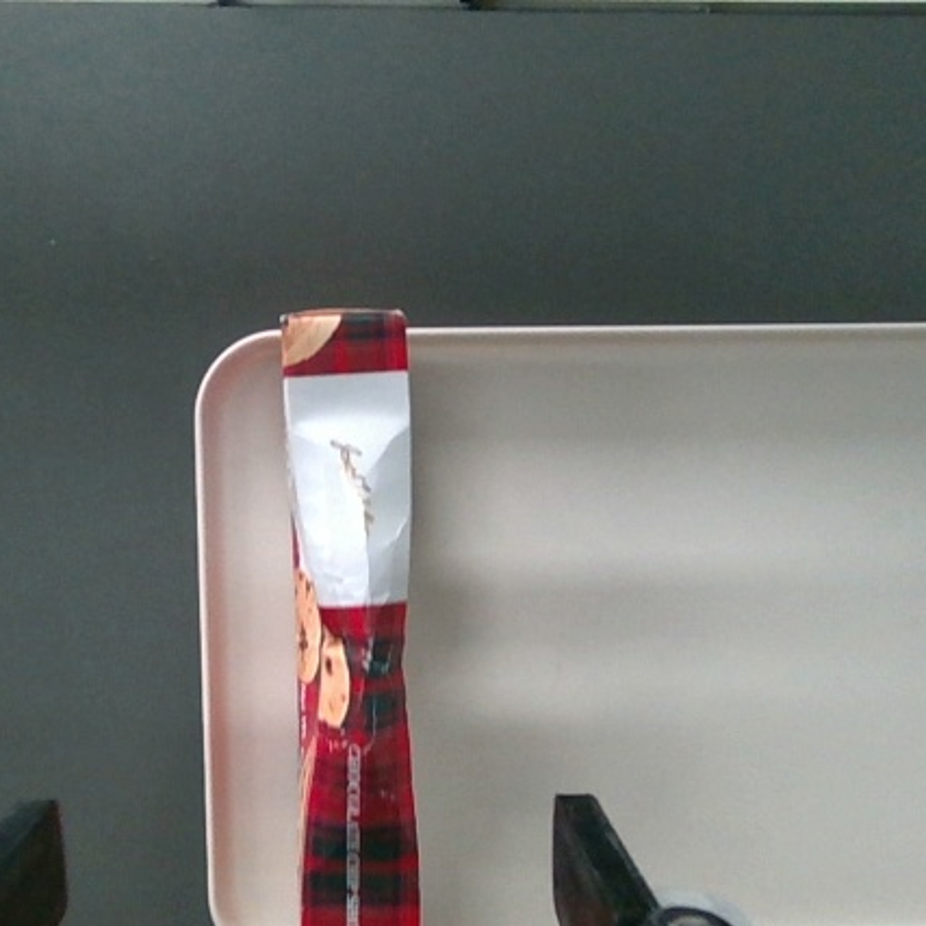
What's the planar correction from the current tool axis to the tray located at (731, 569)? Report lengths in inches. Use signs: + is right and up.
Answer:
[6.7, 0.1]
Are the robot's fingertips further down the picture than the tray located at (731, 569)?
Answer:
yes
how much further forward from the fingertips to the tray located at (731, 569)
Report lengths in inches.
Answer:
7.7
